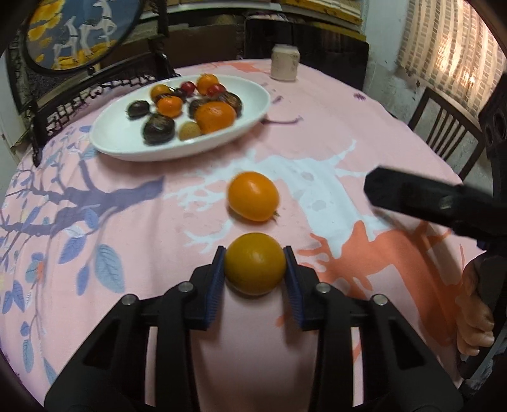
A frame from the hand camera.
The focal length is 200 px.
**Estimate the camera's range to the drink can.
A. 16.2 centimeters
B. 35.3 centimeters
C. 76.7 centimeters**
B

**Which one is deeper in the image, the white oval plate or the yellow-orange fruit?
A. the yellow-orange fruit
B. the white oval plate**
B

**Is the breadth of the yellow-orange fruit smaller than 6 centimeters?
A. Yes
B. No**
A

